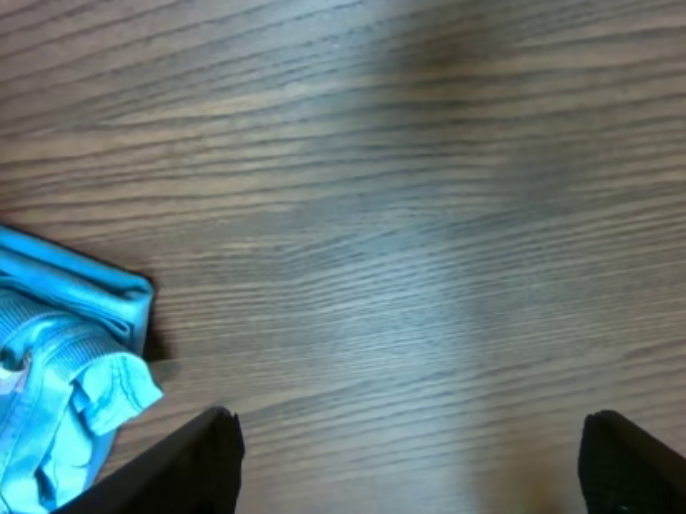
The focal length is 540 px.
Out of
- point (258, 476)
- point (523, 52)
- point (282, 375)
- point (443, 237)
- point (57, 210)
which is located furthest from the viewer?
point (258, 476)

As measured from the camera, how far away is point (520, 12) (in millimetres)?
200

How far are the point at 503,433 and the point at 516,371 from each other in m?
0.047

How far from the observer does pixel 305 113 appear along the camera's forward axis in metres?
0.232

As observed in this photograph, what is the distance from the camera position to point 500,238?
248 mm

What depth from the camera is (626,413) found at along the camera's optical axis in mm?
291

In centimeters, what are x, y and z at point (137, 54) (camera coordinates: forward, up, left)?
(23.0, 8.3, 8.3)

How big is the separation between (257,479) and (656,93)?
12.33 inches

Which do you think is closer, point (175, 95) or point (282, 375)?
point (175, 95)

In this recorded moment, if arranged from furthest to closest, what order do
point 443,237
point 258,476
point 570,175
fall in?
point 258,476 → point 443,237 → point 570,175

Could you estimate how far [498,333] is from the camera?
0.905 feet

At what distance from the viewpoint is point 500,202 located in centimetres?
24.0

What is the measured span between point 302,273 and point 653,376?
197mm

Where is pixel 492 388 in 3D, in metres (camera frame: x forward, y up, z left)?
(0.294, -0.073, -0.083)

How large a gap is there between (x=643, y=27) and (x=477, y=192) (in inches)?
3.69

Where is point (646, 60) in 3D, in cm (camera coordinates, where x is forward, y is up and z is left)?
(20.1, 7.9, -12.2)

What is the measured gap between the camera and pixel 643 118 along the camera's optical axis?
0.212 meters

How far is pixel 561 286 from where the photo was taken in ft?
0.842

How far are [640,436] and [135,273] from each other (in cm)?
25.7

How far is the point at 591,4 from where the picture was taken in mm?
194

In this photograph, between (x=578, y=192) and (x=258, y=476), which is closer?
(x=578, y=192)

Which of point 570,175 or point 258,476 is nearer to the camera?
point 570,175

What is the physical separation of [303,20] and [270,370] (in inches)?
7.20
